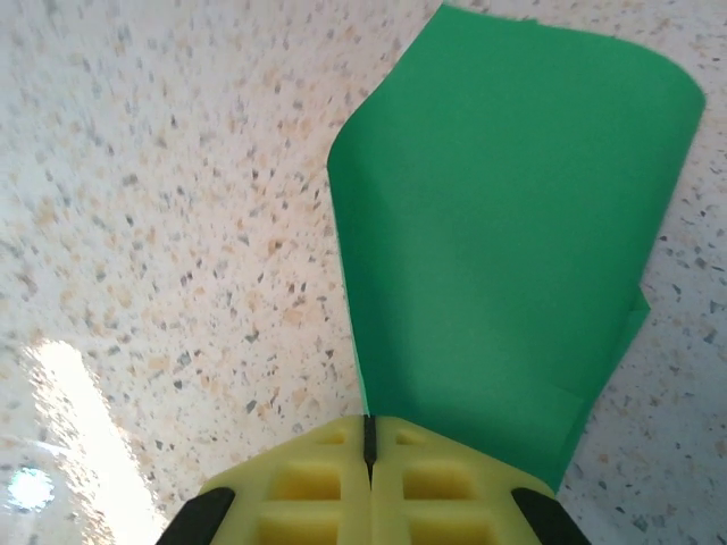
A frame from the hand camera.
Q: I want to know how far point column 339, row 298 is from the camera. Use cm. No need to be exact. Say it as you would aloud.
A: Twelve centimetres.
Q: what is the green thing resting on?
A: it's lying on a pale speckled surface.
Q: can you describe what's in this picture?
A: a folded or curled piece of green paper lies on a shiny, pale speckled surface, with yellow gripper fingers at the bottom edge.
Q: How far from the pale speckled table at column 170, row 170 is the green paper sheet at column 500, row 227, in cm? No need to be exact. Say it as you would aloud.
A: Nine centimetres.
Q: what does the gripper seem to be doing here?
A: it seems to be handling or folding a piece of green paper.
